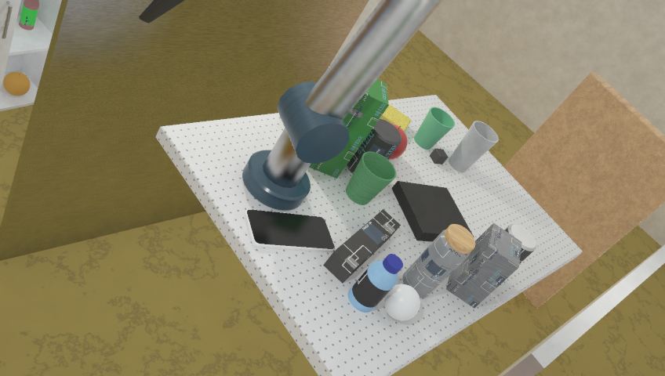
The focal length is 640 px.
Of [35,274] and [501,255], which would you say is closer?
[501,255]

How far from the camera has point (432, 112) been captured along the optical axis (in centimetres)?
151.9

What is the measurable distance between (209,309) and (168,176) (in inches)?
16.93

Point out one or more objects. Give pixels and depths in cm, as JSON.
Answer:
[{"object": "phone", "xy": [288, 231], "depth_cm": 109.0}, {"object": "box", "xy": [485, 265], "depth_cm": 114.9}, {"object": "cup", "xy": [473, 146], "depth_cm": 147.9}]

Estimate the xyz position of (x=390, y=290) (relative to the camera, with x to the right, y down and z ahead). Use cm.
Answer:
(9.2, 16.4, 103.0)

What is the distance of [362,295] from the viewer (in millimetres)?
1037

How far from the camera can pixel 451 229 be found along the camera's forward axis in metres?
1.078

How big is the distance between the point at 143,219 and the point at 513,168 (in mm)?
1590

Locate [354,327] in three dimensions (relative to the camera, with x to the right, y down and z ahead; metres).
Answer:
(0.036, 0.222, 1.026)

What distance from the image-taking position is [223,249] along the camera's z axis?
86.10 inches

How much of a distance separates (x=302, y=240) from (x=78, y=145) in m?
0.789

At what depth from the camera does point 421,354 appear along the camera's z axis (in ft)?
3.525

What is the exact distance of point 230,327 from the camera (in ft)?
6.497

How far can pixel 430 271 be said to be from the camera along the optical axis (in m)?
1.103

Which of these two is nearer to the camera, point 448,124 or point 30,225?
point 448,124

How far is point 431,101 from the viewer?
172.5 cm

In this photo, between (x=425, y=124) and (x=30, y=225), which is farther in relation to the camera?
(x=30, y=225)

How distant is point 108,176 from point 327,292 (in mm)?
962
